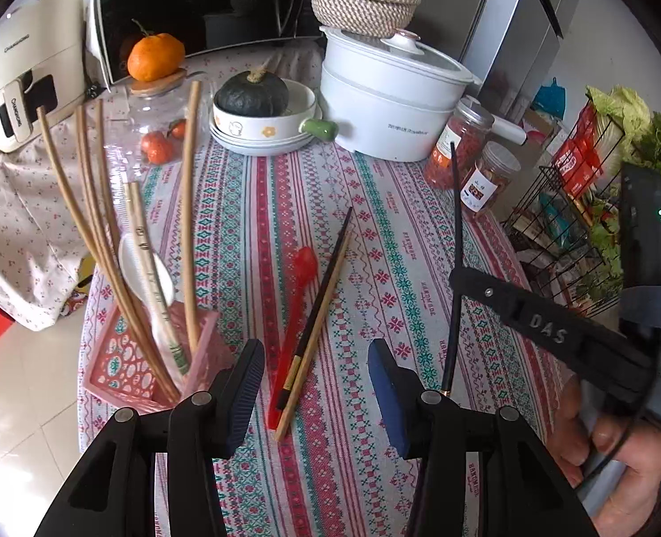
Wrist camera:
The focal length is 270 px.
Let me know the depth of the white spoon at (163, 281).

It's 13 cm away.

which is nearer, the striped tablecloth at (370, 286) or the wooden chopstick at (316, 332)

The wooden chopstick is closest.

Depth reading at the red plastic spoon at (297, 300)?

Somewhere near 27 cm.

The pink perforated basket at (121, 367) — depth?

Close to 14 cm.

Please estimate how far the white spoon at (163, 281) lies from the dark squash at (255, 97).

About 29 cm.

